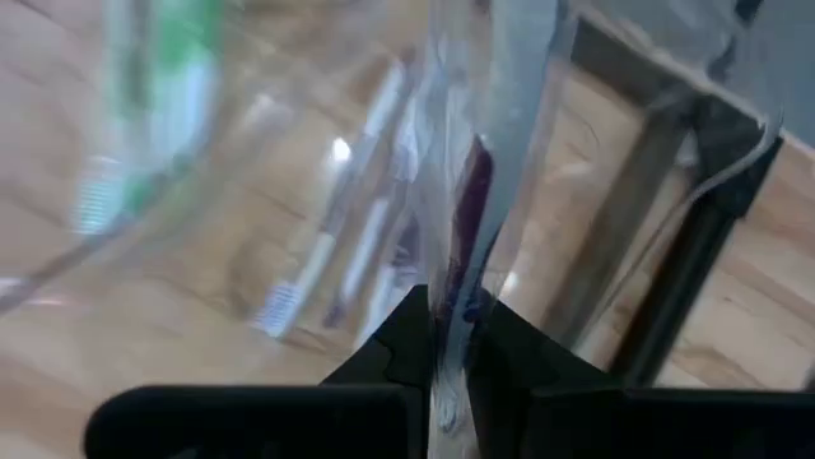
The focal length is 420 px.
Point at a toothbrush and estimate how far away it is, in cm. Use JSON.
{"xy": [289, 293], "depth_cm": 24.3}
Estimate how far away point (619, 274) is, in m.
0.263
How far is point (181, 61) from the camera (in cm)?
22.6
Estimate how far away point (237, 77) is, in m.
0.241
